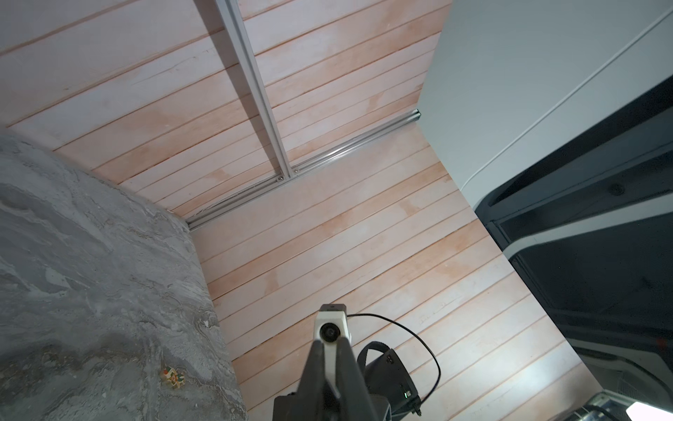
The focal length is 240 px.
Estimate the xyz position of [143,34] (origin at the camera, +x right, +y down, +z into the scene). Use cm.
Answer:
(-29.1, -26.9, 37.0)

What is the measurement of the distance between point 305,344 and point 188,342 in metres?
0.35

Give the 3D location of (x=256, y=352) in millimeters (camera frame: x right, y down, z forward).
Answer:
(-227, 395, 738)

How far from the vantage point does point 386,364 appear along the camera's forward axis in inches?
12.19

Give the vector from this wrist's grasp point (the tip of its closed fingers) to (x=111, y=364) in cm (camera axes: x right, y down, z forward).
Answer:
(-31.7, 15.0, 25.0)

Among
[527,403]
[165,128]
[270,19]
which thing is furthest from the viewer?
[527,403]

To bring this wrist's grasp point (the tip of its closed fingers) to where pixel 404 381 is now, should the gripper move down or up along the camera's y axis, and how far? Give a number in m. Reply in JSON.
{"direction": "down", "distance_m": 0.137}

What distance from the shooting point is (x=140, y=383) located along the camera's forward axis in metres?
0.37

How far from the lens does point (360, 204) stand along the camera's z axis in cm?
87.3

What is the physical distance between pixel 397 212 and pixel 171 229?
725 millimetres

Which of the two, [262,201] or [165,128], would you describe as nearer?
[165,128]

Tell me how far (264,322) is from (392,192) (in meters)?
0.61

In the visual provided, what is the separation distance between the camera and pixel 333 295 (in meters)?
0.79

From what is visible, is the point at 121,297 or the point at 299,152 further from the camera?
the point at 299,152

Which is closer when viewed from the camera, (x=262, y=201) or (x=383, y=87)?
(x=383, y=87)

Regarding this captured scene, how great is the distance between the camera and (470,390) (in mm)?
710

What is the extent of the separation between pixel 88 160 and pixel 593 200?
2891mm

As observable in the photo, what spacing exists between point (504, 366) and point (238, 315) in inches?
33.25

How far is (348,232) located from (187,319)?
1.731 ft

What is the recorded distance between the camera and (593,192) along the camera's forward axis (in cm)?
179.8

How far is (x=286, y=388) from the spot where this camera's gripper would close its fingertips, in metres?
0.76

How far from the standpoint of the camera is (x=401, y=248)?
0.83 metres

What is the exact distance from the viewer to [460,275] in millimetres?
805

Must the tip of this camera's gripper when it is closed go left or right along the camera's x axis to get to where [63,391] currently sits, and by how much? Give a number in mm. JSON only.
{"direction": "left", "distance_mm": 313}

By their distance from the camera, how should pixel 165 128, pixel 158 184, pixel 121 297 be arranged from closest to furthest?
pixel 121 297 → pixel 165 128 → pixel 158 184

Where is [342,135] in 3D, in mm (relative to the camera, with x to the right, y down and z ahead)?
(49, -280, 866)

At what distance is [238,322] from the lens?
29.92 inches
